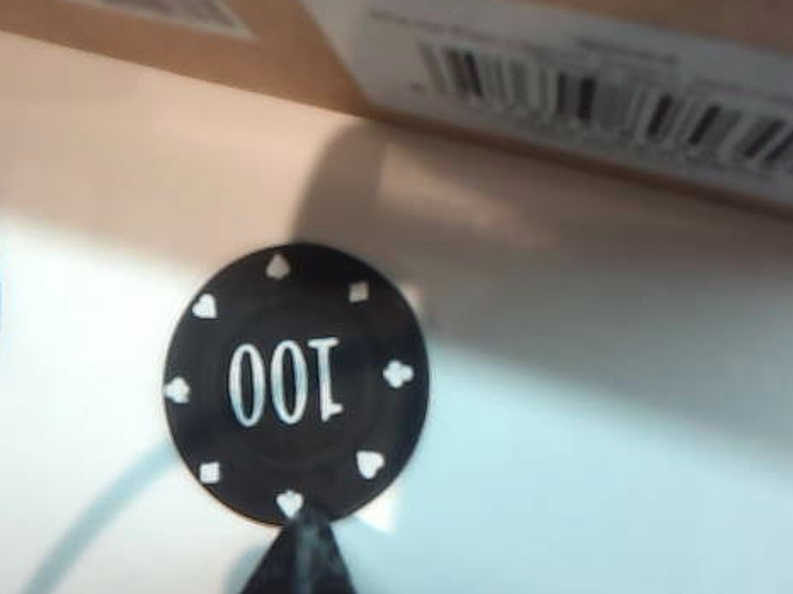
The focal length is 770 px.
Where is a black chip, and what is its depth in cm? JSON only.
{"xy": [295, 390], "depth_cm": 10.9}
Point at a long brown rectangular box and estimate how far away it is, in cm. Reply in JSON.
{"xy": [700, 33], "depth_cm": 5.5}
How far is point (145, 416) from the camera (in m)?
0.114
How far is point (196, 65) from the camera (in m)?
0.110
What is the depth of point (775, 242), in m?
0.098
